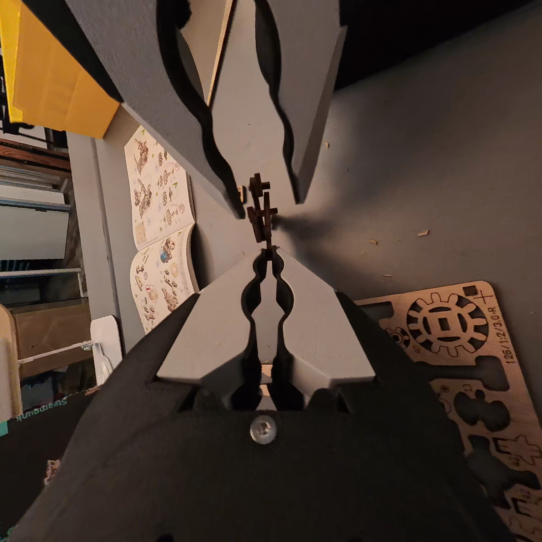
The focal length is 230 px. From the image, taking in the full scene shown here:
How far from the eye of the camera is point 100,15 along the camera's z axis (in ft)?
0.20

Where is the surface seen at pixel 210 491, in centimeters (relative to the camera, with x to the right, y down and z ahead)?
(-1.1, 4.1, 4.2)

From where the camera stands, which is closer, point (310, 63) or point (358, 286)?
point (310, 63)

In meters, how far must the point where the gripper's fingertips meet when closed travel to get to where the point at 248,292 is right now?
0.06

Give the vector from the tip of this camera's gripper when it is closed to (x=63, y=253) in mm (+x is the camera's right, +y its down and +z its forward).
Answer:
(-3475, -286, 3654)

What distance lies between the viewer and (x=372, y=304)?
0.13 metres

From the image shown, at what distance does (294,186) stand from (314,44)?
48 mm

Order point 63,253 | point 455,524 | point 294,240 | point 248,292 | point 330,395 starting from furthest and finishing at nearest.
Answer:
point 63,253 > point 294,240 > point 248,292 > point 330,395 > point 455,524

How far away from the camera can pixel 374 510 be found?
4.0 cm

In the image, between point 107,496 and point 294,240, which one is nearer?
point 107,496

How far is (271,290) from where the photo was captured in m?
0.18

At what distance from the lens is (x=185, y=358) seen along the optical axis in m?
0.07

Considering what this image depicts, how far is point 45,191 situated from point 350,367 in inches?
186.78

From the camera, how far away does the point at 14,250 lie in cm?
338.9

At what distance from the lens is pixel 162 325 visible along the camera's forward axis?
0.08 metres

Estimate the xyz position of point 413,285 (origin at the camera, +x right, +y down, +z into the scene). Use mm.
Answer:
(74, 7, 118)

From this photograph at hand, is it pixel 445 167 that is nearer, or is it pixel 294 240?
pixel 445 167

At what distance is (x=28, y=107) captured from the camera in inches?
11.54

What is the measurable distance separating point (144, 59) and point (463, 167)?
13.1 centimetres

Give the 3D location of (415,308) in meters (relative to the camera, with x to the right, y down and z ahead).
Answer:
(0.073, 0.019, 0.115)

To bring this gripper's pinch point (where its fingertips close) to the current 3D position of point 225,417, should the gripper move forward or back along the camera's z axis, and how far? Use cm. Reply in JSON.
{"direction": "back", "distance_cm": 10.1}

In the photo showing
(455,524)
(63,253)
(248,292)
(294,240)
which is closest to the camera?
(455,524)

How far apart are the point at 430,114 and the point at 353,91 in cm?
4.6

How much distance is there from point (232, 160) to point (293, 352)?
0.18 meters

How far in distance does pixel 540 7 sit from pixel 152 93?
0.15 meters

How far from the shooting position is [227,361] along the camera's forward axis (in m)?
0.07

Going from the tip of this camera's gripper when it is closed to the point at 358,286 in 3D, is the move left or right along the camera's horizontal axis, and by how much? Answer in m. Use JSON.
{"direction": "right", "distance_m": 0.053}
